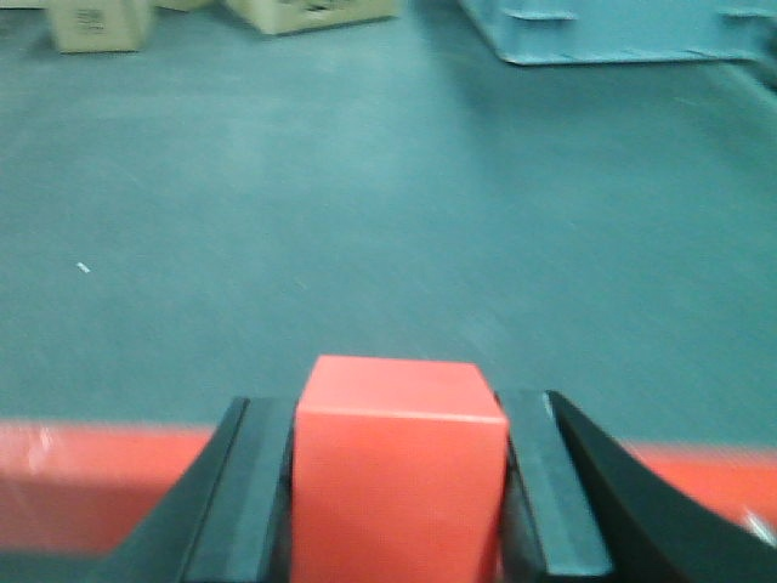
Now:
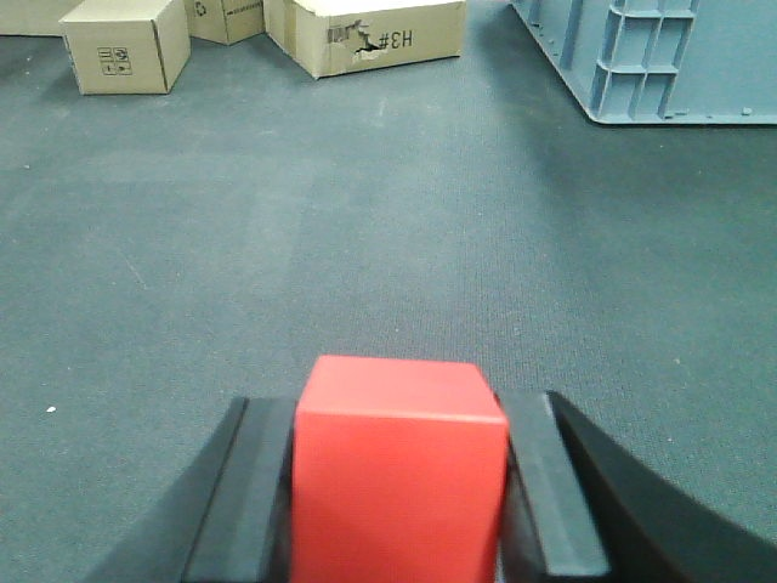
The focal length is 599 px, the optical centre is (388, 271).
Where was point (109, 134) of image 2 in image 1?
[92, 82]
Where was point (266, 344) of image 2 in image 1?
[249, 221]
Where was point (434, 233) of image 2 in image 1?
[378, 145]
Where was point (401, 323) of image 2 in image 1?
[354, 204]
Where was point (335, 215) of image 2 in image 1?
[296, 135]
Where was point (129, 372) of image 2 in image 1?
[142, 241]
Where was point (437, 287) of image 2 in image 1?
[382, 180]
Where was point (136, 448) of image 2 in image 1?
[157, 285]
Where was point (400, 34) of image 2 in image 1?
out of view
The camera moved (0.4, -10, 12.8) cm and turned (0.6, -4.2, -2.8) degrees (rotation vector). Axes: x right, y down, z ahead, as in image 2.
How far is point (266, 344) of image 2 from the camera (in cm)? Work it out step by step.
Match in image 1: (249, 221)
Lens distortion: small
With the camera's turn undone = (249, 221) rotated by (-0.6, 4.2, 2.8) degrees = (297, 222)
Parallax in y = 222 - 344 = -122 px
Pixels from centre = 222 - 271 = -49 px
Depth = (focal length * move down - pixels from centre * move ahead) / parallax = (599 * (-10) - (-49) * 12.8) / (-122) = (-5990 - (-627.2)) / (-122) = -5362.8 / (-122) = 44.0 cm
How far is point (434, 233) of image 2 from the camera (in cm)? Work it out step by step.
Match in image 1: (378, 145)
Lens distortion: small
With the camera's turn undone = (378, 145) rotated by (-0.6, 4.2, 2.8) degrees = (428, 152)
Parallax in y = 152 - 233 = -81 px
Pixels from centre = 152 - 271 = -119 px
Depth = (focal length * move down - pixels from centre * move ahead) / parallax = (599 * (-10) - (-119) * 12.8) / (-81) = (-5990 - (-1523.2)) / (-81) = -4466.8 / (-81) = 55.1 cm
